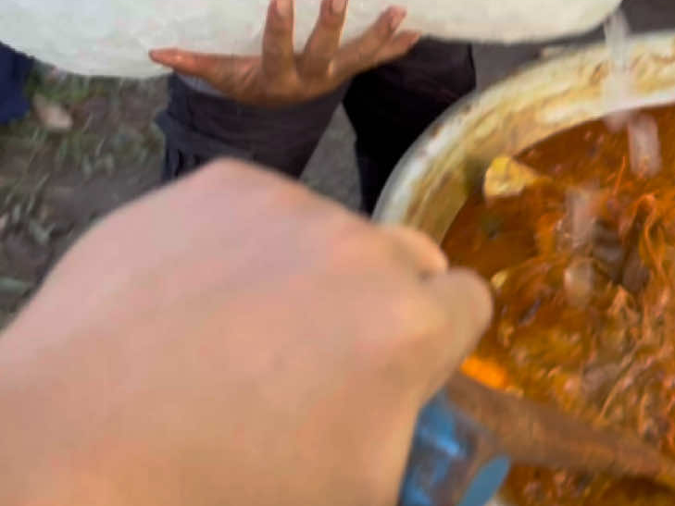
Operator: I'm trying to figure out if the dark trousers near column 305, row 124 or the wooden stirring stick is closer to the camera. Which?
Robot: The wooden stirring stick.
